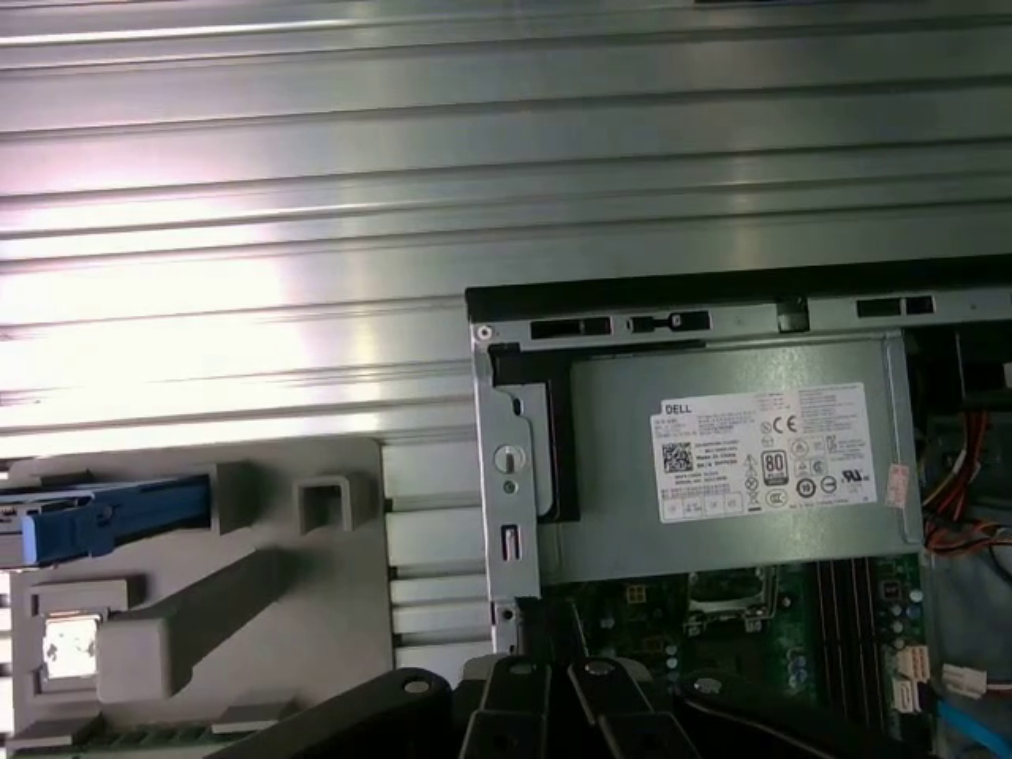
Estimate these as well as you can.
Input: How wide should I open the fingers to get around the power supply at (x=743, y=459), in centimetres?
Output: 8 centimetres
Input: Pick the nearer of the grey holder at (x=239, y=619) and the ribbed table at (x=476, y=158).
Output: the grey holder
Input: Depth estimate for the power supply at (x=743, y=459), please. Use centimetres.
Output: 22 centimetres
